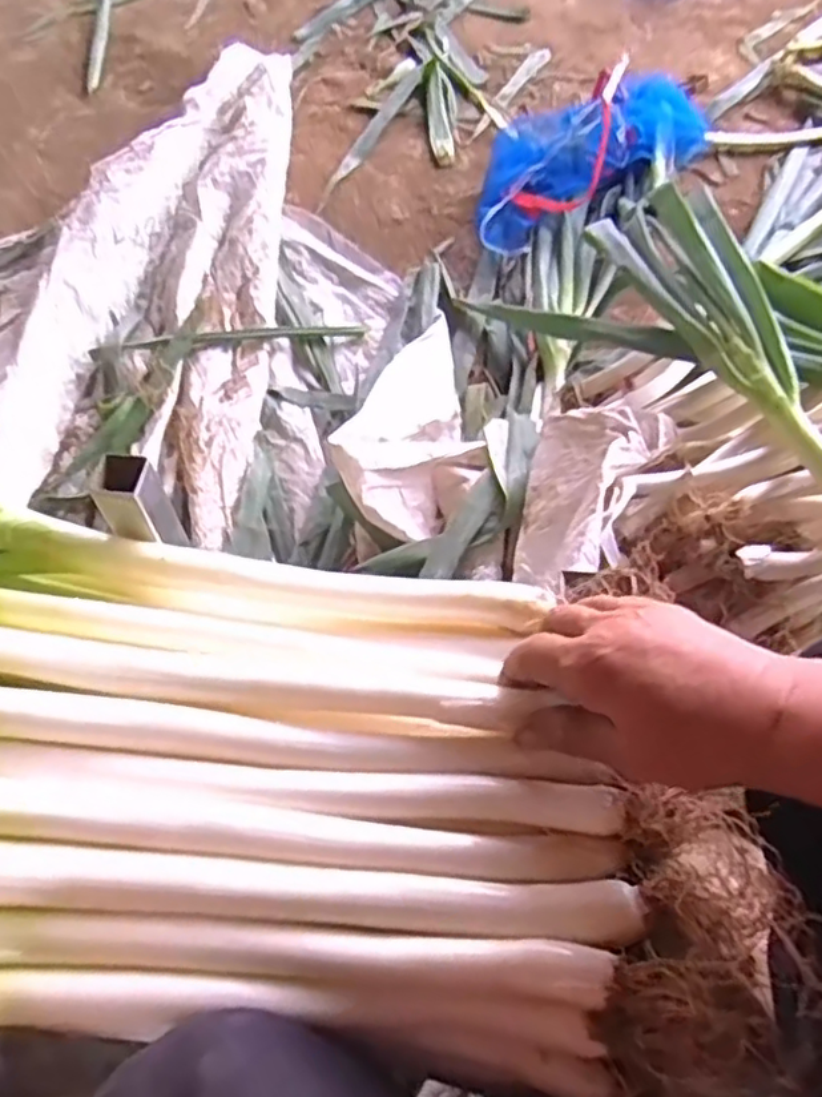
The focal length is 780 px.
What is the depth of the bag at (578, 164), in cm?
110.6
